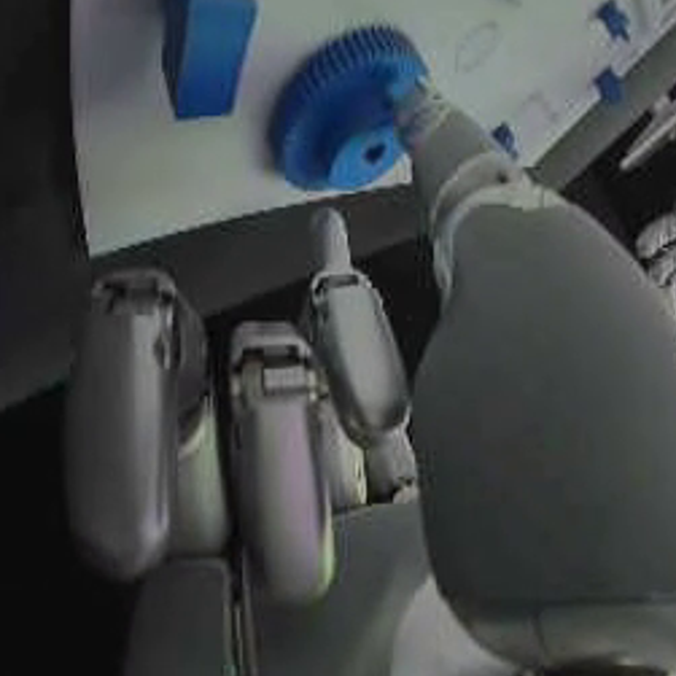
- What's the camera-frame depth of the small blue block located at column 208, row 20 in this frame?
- approx. 4.9 centimeters
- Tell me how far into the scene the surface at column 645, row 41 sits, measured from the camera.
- approx. 18.1 centimeters
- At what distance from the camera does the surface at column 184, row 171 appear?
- approx. 11.3 centimeters
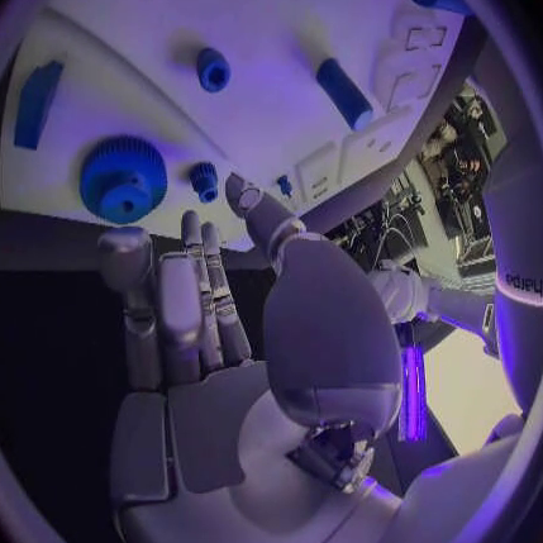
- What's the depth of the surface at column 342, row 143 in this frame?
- approx. 17.6 centimeters
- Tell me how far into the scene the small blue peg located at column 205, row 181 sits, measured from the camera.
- approx. 11.7 centimeters
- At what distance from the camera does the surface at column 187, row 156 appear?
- approx. 10.4 centimeters
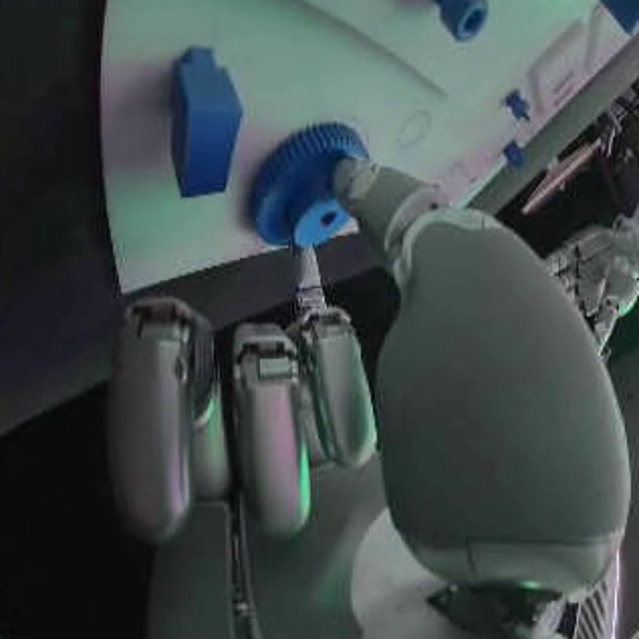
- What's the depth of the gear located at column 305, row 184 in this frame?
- approx. 11.0 centimeters
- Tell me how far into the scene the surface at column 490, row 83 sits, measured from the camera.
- approx. 11.8 centimeters
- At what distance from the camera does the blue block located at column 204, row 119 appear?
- approx. 4.9 centimeters
